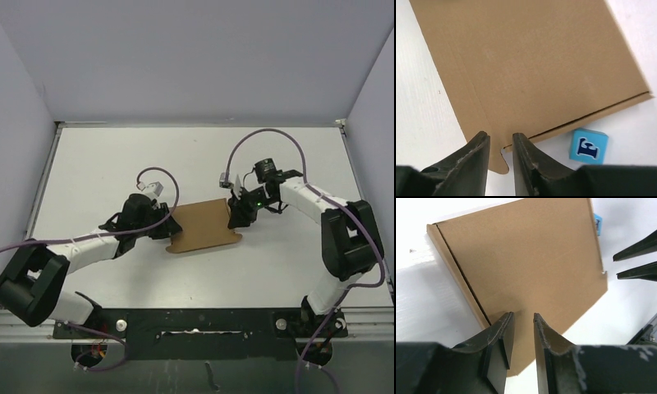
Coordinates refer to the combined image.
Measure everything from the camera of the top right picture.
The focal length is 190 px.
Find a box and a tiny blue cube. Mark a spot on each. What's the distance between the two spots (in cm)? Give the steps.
Box: pixel (529, 61), depth ≈ 16.5 cm
Tiny blue cube: pixel (587, 146), depth ≈ 16.7 cm
Offset across the image ≈ 9.2 cm
Depth offset = 16.7 − 16.5 = 0.2 cm
Distance = √(offset across the image² + depth offset²) = √(9.2² + 0.2²) = 9.2 cm
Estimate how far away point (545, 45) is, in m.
0.16
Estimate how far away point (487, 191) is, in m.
0.22
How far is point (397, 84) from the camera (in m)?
0.25
